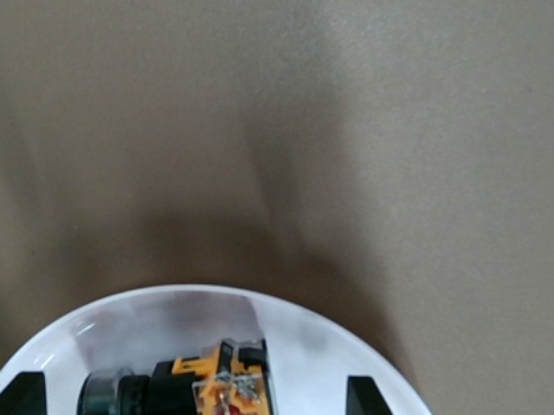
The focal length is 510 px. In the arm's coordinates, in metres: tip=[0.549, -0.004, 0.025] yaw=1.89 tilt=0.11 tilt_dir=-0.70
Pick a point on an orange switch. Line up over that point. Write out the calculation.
Orange switch: pixel (217, 414)
Where the gripper would land: (202, 382)
Offset right in the image: about 0.005 m
Offset up in the image: about -0.010 m
Image right, in the arm's axes = (cos(yaw), sin(yaw)) = (cos(1.89), sin(1.89)) = (-0.314, 0.949)
Image up, in the arm's axes = (-sin(yaw), cos(yaw)) = (-0.949, -0.314)
Move = offset right * image right + offset up * image up = 0.005 * (-0.314, 0.949) + (-0.010) * (-0.949, -0.314) = (0.008, 0.008) m
Goal = tip + move = (0.549, -0.004) + (0.008, 0.008) = (0.557, 0.004) m
Length of the move = sqrt(0.008^2 + 0.008^2) = 0.011 m
Lined up to begin with (within 0.02 m)? 0.011 < 0.02, so yes
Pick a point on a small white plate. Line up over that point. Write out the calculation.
Small white plate: pixel (337, 345)
Where the gripper would land: (202, 382)
Offset right in the image: about 0.046 m
Offset up in the image: about 0.003 m
Image right, in the arm's axes = (cos(yaw), sin(yaw)) = (cos(1.89), sin(1.89)) = (-0.314, 0.949)
Image up, in the arm's axes = (-sin(yaw), cos(yaw)) = (-0.949, -0.314)
Move = offset right * image right + offset up * image up = 0.046 * (-0.314, 0.949) + 0.003 * (-0.949, -0.314) = (-0.017, 0.043) m
Goal = tip + move = (0.549, -0.004) + (-0.017, 0.043) = (0.532, 0.039) m
Length of the move = sqrt((-0.017)^2 + 0.043^2) = 0.046 m
Lined up to begin with (within 0.02 m)? 0.046 >= 0.02, so no
